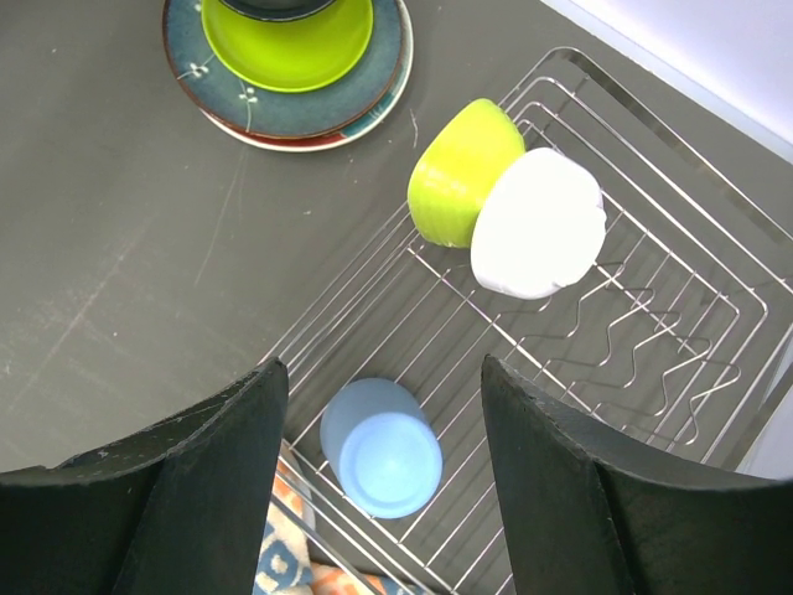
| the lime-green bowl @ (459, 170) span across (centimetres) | 4.9 |
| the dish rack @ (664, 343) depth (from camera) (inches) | 18.4 |
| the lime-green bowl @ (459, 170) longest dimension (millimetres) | 103 |
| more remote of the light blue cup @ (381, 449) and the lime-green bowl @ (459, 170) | lime-green bowl |
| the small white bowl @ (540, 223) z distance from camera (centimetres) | 31.3 |
